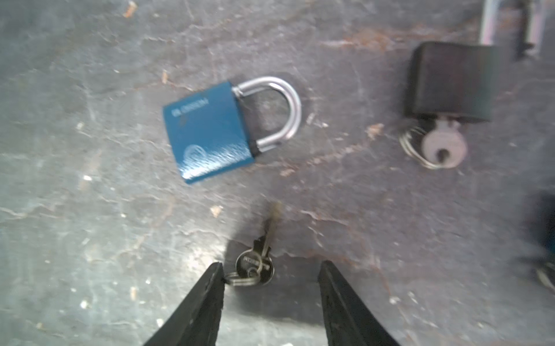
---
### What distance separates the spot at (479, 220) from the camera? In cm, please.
9.1 centimeters, roughly.

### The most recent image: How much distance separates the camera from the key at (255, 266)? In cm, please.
10.1 centimeters or so.

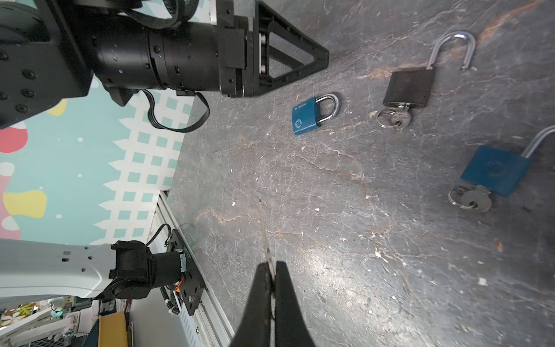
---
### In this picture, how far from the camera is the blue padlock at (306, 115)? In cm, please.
Roughly 24.1 centimeters from the viewpoint.

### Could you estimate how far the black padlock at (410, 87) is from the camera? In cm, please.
Depth: 16.8 centimeters.

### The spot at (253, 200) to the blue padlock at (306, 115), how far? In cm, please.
About 15.0 centimeters apart.

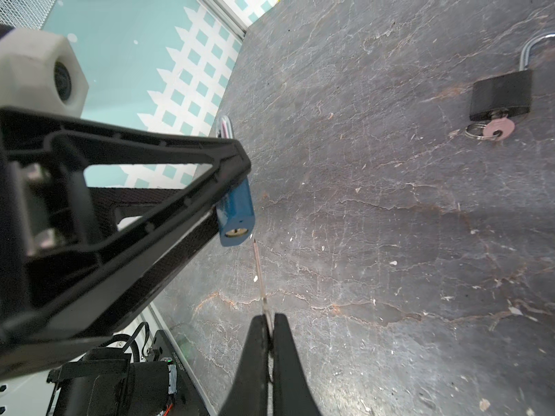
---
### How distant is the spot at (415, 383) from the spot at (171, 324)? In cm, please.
Somewhere around 39.7 centimeters.

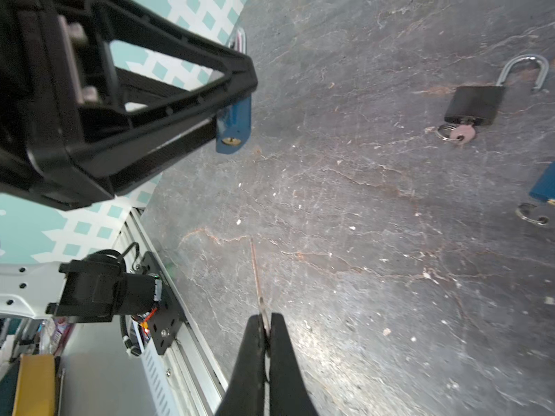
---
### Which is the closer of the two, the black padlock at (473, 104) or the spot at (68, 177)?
The spot at (68, 177) is closer.

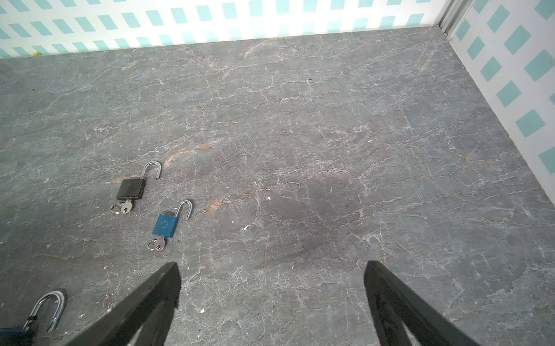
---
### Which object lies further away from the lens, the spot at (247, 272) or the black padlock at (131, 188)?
My answer is the black padlock at (131, 188).

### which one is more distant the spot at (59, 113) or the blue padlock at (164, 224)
The spot at (59, 113) is farther.

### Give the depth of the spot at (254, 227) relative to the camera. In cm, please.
I'd say 25.3 centimeters.

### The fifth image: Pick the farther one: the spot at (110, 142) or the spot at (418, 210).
That's the spot at (110, 142).

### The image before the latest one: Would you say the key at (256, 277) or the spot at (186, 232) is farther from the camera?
The spot at (186, 232) is deeper.

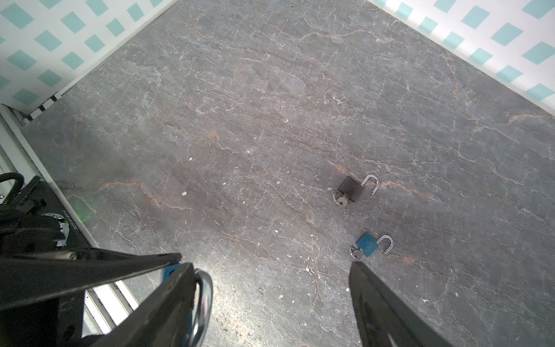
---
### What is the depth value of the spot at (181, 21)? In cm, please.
About 44.8 centimeters from the camera.

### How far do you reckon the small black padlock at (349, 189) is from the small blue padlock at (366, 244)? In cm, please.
It's about 8.2 centimeters.

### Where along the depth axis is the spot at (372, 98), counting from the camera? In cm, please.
Depth: 37.6 centimeters.

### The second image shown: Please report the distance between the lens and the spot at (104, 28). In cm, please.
It's about 15.6 centimeters away.

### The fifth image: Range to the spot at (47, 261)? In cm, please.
That's 25.6 centimeters.

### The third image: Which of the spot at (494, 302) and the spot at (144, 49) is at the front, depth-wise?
The nearer one is the spot at (494, 302).

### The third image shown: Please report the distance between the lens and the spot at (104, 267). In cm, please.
It's 6.2 centimeters away.

